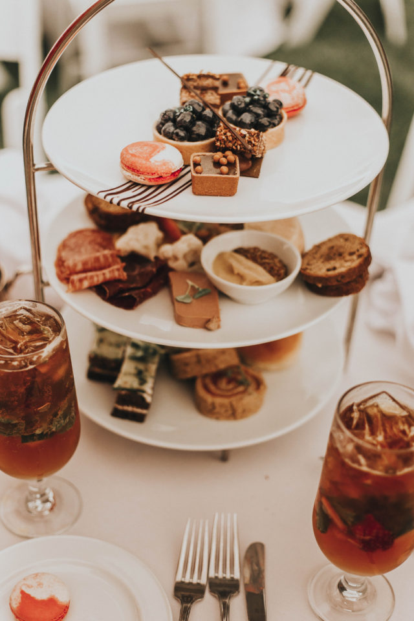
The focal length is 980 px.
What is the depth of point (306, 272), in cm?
83.8
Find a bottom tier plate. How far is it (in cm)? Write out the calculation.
Location: (182, 410)
Edge pixels: (79, 400), (333, 391)
Size in pixels = √((333 − 79)² + (400 − 391)²) = 254 px
Actual size ≈ 22.4 cm
Distance = focal length × actual size / size in pixels = 980 × 22.4 / 254 = 86.4 cm
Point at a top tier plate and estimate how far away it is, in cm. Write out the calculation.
Location: (286, 169)
Edge pixels: (45, 122), (384, 158)
Size in pixels = √((384 − 45)² + (158 − 122)²) = 341 px
Actual size ≈ 26.8 cm
Distance = focal length × actual size / size in pixels = 980 × 26.8 / 341 = 77.0 cm
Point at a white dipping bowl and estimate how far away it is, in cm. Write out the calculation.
Location: (249, 242)
Edge pixels: (201, 259), (299, 268)
Size in pixels = √((299 − 201)² + (268 − 259)²) = 98 px
Actual size ≈ 8.4 cm
Distance = focal length × actual size / size in pixels = 980 × 8.4 / 98 = 84.0 cm
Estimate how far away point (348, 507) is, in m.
0.66
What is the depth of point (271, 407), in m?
0.86
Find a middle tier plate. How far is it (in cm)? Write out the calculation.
Location: (231, 313)
Edge pixels: (50, 282), (335, 305)
Size in pixels = √((335 − 50)² + (305 − 282)²) = 286 px
Actual size ≈ 23.6 cm
Distance = focal length × actual size / size in pixels = 980 × 23.6 / 286 = 80.9 cm
